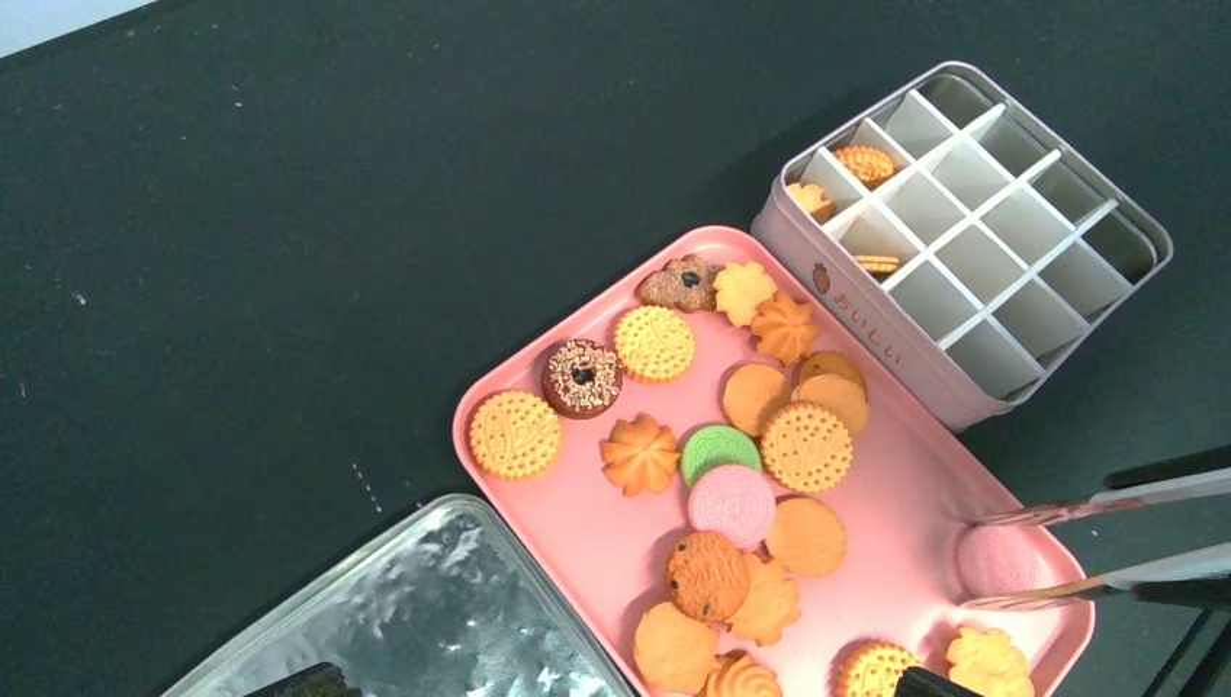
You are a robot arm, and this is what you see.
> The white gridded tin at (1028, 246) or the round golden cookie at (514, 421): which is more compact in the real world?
the round golden cookie
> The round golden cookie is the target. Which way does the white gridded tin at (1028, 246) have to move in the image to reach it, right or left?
left
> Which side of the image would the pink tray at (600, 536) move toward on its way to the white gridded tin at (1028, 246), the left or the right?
right
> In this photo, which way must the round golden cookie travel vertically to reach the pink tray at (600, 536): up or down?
down
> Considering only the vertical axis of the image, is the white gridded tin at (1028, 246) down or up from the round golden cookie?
up
